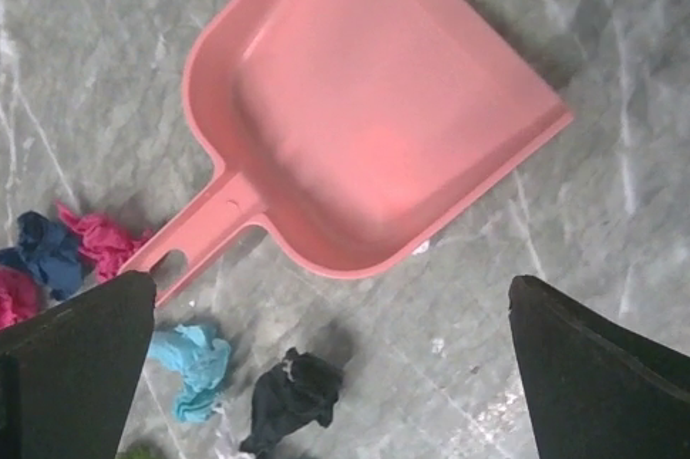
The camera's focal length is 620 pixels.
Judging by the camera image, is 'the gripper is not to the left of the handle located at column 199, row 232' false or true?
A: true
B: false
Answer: A: true
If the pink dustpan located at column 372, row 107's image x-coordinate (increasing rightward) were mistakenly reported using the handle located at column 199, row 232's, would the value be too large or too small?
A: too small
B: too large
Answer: A: too small
